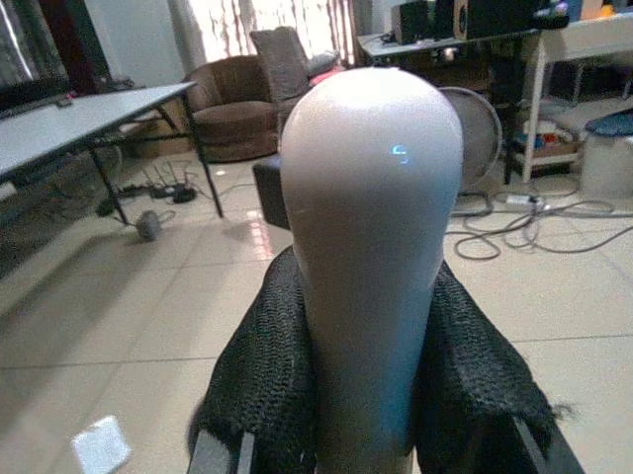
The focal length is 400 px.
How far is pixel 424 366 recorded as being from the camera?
0.213ft

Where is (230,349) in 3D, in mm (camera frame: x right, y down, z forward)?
(-14, 17, 62)

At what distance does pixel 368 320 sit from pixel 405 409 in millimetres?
21

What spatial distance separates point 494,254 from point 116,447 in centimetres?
119.9

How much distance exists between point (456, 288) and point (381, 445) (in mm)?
31

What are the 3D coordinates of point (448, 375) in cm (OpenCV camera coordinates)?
(1.9, 2.0, 5.9)

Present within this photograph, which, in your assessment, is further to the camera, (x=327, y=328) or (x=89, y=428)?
(x=89, y=428)

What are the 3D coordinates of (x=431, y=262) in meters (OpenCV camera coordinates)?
(0.016, 0.003, 0.057)

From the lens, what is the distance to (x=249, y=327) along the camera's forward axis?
63 mm

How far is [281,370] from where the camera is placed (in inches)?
2.20

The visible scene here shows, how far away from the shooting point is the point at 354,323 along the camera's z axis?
5.7 cm

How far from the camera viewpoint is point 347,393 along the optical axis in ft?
0.21

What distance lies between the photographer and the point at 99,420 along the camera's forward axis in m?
0.99

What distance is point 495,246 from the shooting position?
135.2 cm

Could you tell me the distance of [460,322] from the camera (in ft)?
0.21

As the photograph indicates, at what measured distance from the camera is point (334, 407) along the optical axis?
0.07m

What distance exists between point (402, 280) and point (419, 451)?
0.03m

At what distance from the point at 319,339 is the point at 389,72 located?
46 millimetres

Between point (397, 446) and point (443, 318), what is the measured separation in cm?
2.6

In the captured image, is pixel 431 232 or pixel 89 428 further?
pixel 89 428

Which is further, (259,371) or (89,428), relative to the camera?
(89,428)
